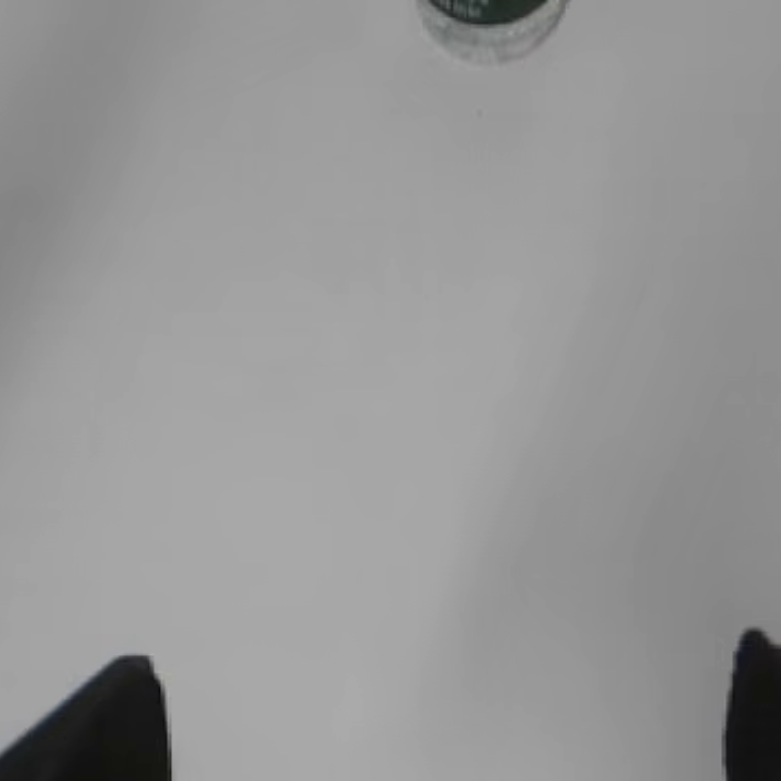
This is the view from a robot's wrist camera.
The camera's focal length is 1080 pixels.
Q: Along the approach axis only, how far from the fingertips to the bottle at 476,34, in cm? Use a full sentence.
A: Depth-wise, along the approach, the bottle at 476,34 lies in front of the fingers by 38.2 centimetres.
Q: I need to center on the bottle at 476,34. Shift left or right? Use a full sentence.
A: Relative to the gripper, the bottle at 476,34 is on the right.
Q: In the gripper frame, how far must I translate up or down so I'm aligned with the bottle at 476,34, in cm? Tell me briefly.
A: Go 5.9 centimetres up.
